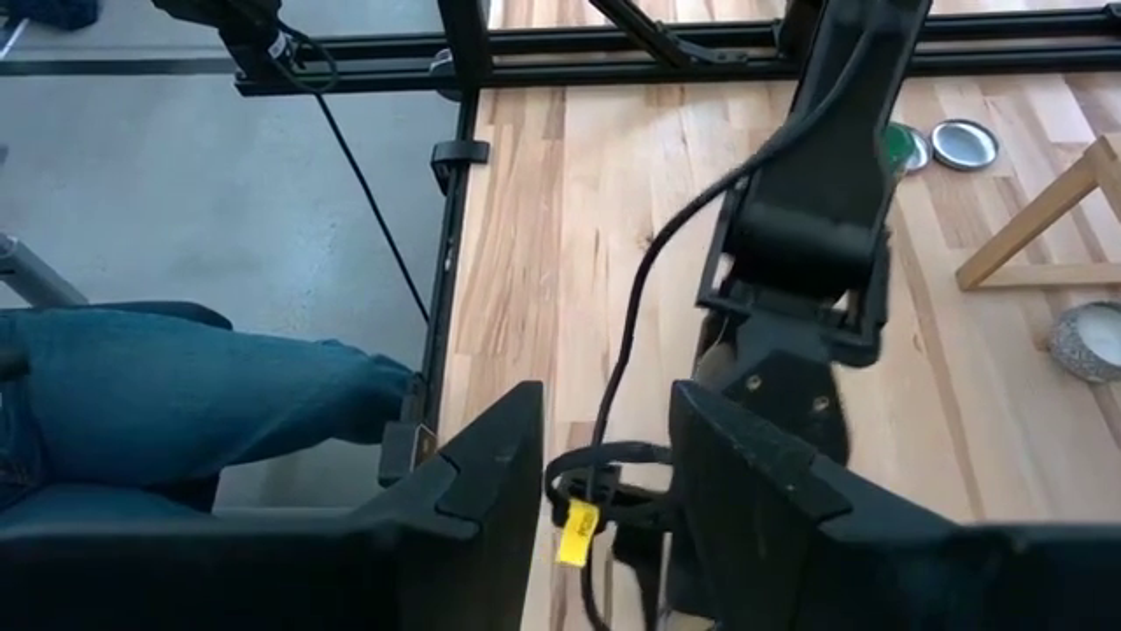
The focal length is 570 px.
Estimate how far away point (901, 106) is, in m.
0.589
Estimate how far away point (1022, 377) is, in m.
0.454
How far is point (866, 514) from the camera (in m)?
0.060
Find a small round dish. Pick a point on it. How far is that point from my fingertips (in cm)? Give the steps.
Where the fingertips would meet: at (611, 412), depth: about 10.9 cm
Small round dish: at (967, 148), depth: about 55.3 cm
Forward = object depth - fingertip depth = 55.3 - 10.9 = 44.4 cm
Right of the fingertips: about 39.2 cm
Down from the fingertips: about -18.1 cm
Distance = sqrt(forward^2 + right^2 + down^2) = sqrt(44.4^2 + 39.2^2 + (-18.1)^2) = 61.9 cm
